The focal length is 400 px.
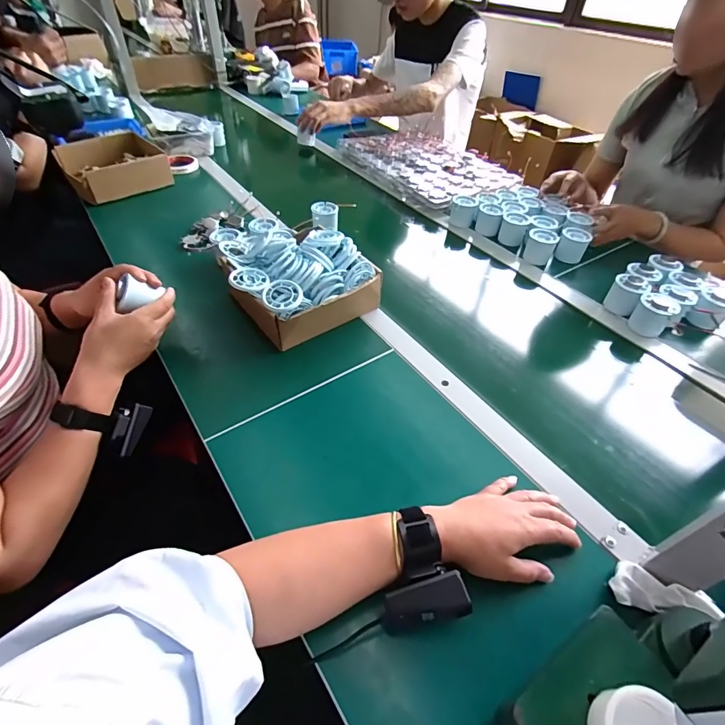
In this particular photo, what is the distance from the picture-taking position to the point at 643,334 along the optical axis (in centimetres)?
67.7

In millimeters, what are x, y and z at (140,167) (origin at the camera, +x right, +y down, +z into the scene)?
(-540, -475, 982)

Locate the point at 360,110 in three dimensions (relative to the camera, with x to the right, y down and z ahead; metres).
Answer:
(-0.008, -0.799, 1.280)

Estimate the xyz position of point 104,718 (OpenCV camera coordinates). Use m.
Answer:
(-0.125, 0.172, 0.195)

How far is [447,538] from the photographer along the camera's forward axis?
0.364m

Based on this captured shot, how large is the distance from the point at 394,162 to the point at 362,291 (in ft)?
2.174

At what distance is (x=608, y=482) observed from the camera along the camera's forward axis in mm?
487

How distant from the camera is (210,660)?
0.258m

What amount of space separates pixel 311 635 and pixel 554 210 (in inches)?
36.53

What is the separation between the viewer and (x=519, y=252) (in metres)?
0.882

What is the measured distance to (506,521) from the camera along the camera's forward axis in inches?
15.00

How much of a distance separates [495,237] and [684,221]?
475 millimetres

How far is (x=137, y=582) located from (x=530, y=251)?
33.27 inches

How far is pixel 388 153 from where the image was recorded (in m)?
1.162

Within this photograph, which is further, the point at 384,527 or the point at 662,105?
the point at 662,105

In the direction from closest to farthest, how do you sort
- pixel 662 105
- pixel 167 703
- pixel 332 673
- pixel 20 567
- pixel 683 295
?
1. pixel 167 703
2. pixel 332 673
3. pixel 20 567
4. pixel 683 295
5. pixel 662 105

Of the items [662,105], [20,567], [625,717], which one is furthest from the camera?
[662,105]

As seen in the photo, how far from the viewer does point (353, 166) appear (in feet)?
3.855

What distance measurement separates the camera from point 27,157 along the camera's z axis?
3.749 feet

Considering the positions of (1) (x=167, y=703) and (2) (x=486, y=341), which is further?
(2) (x=486, y=341)

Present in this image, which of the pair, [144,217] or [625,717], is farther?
[144,217]

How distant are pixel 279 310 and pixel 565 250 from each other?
62.7cm

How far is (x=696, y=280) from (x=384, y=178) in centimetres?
72.9
